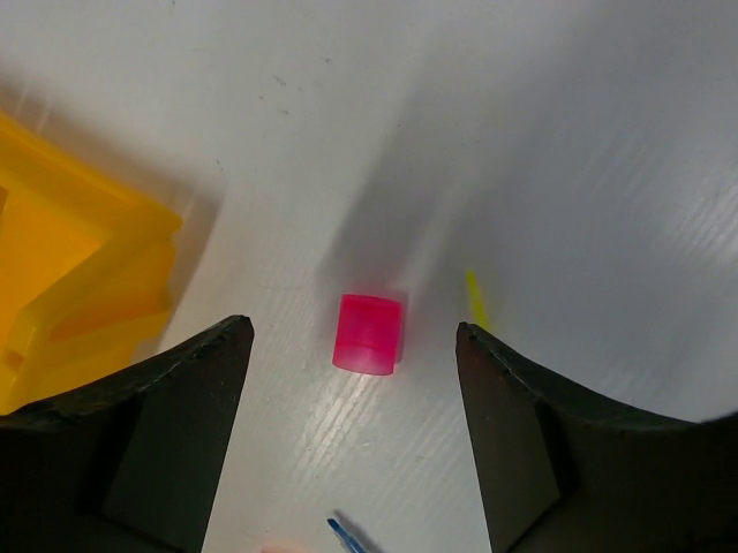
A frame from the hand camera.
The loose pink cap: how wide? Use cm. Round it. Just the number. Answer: 3
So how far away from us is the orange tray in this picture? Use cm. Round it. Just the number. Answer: 16
